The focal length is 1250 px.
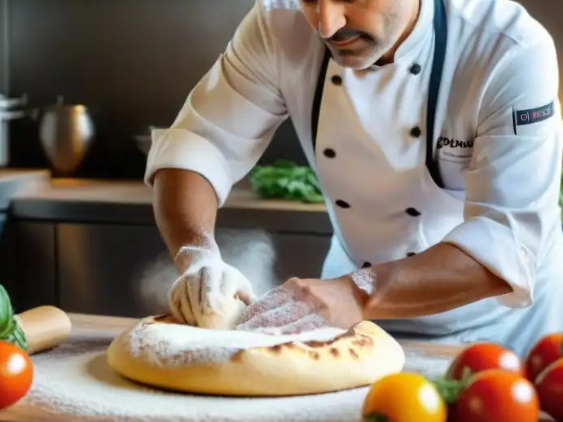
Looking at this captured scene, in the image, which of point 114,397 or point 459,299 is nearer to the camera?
point 114,397

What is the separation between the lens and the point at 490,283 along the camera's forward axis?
193cm

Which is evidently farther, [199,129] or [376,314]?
[199,129]

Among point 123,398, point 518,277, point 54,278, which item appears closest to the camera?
point 123,398

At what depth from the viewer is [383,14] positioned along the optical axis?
194cm

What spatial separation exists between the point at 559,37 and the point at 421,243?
4.81 ft

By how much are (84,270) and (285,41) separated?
4.72 feet

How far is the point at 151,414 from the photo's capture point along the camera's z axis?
1556mm

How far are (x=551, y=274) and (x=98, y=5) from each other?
214 centimetres

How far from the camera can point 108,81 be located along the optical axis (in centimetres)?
405

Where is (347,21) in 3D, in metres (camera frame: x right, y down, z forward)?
(0.10, -0.29, 1.92)

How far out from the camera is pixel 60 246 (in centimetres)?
350

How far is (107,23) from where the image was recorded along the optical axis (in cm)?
403

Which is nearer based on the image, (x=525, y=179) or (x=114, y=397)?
(x=114, y=397)

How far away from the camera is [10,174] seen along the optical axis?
3633mm

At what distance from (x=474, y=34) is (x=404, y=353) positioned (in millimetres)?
600

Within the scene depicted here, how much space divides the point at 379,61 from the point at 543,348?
0.76 m

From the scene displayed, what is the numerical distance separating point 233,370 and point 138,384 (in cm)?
15

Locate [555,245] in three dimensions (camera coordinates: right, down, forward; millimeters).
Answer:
(524, 66, 2391)

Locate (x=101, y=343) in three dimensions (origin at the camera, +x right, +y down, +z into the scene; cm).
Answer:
(-28, 20, 194)

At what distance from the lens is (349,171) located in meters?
2.31

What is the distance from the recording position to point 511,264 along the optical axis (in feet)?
6.29

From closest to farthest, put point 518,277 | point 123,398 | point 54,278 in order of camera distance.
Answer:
point 123,398 < point 518,277 < point 54,278
